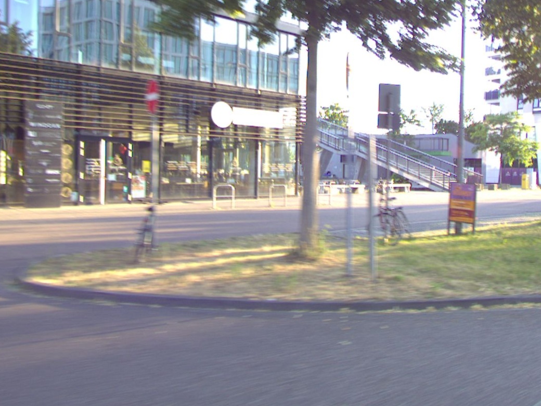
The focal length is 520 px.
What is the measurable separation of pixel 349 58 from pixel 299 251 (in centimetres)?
294

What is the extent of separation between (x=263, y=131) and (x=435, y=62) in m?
15.4

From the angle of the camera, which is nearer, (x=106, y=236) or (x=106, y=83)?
(x=106, y=236)

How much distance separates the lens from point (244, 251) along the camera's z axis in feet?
28.9

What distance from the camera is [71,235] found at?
1145cm

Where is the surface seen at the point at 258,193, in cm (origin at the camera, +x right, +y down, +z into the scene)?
(-65, -50, 2657)

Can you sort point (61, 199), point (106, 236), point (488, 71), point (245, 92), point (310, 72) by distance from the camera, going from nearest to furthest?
point (310, 72)
point (106, 236)
point (61, 199)
point (245, 92)
point (488, 71)

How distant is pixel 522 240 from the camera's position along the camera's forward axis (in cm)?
1016

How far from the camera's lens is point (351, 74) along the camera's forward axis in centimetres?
671

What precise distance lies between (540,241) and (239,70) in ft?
54.9

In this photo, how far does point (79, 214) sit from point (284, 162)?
482 inches

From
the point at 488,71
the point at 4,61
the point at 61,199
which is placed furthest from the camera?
the point at 488,71

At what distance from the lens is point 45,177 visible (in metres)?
17.3

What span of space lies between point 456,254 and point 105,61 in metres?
16.9

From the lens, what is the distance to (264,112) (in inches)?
925

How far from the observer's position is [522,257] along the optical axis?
26.6ft

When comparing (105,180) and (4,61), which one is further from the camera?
(105,180)

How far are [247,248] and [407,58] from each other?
4.30 meters

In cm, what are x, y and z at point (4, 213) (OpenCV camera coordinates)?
(-788, 29, 1510)

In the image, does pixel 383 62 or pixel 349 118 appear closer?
pixel 349 118

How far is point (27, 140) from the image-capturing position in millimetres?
16885

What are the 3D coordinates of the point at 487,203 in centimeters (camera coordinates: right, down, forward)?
(1038, 1, 2512)

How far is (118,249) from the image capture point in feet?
30.8
